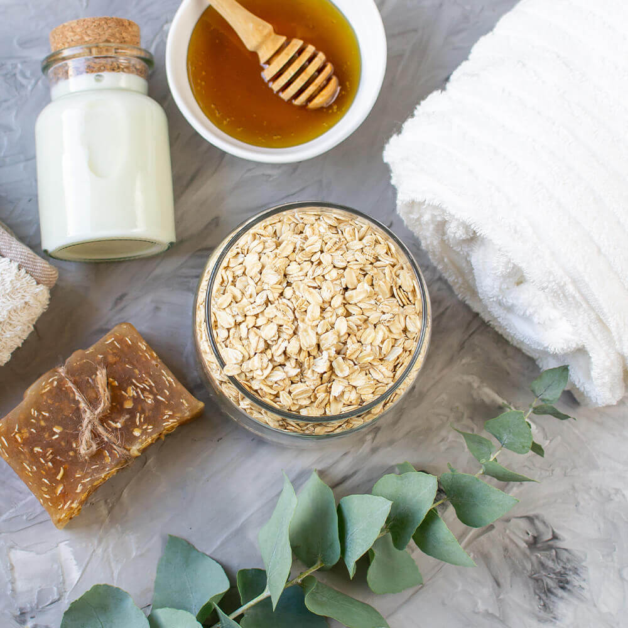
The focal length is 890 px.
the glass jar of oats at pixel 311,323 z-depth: 36 cm.
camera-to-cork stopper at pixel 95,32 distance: 39 cm.
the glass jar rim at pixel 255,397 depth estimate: 36 cm.
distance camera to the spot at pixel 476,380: 44 cm.
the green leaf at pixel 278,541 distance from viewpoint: 37 cm.
